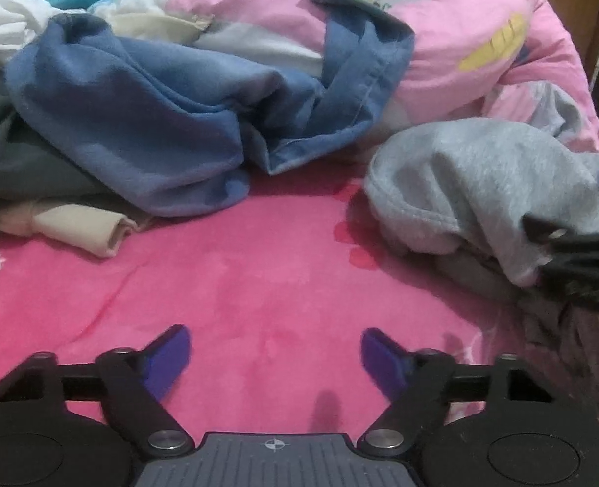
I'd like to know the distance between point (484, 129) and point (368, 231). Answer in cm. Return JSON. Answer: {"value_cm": 14.6}
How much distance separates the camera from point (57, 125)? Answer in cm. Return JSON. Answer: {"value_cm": 17.1}
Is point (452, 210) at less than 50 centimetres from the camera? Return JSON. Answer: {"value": true}
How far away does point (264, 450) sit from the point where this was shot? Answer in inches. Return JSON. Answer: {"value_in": 2.3}
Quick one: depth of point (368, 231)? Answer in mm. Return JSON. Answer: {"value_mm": 341}
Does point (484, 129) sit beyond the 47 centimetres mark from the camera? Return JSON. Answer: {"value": false}
